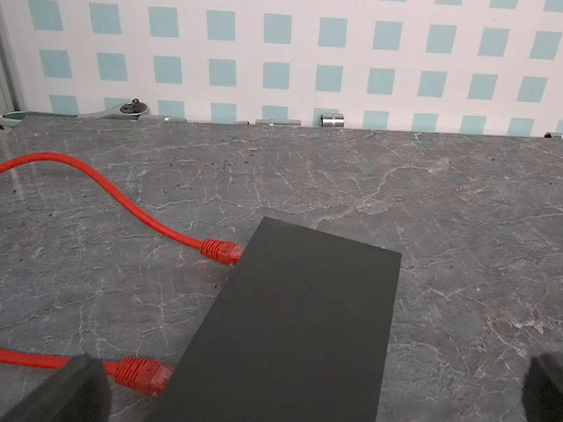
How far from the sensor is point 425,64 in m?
0.467

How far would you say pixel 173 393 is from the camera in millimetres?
223

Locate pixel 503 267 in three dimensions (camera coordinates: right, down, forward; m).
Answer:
(0.166, 0.037, 0.325)

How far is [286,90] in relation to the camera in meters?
0.489

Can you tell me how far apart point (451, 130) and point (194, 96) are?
30.9 cm

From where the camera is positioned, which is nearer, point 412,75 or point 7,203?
point 7,203

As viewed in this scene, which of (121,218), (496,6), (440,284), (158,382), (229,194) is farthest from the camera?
(496,6)

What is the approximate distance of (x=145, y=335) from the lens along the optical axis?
278 mm

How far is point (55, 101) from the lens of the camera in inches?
19.82

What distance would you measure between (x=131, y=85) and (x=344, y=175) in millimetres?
264

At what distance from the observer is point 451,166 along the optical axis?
16.60 inches

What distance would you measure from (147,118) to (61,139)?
0.084 meters

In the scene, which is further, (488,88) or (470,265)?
(488,88)

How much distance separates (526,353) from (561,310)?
49mm

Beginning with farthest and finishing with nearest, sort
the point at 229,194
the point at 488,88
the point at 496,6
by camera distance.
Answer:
the point at 488,88, the point at 496,6, the point at 229,194

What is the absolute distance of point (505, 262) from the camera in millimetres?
327

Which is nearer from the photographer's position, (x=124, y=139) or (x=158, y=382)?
(x=158, y=382)

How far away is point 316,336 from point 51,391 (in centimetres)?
17.3

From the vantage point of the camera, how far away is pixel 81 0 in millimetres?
437

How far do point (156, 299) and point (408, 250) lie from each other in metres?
0.181

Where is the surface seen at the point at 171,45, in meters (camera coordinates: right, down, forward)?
(-0.118, -0.170, 0.461)

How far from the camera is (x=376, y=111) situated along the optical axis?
502 mm

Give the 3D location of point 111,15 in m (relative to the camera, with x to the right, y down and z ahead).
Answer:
(-0.177, -0.193, 0.445)
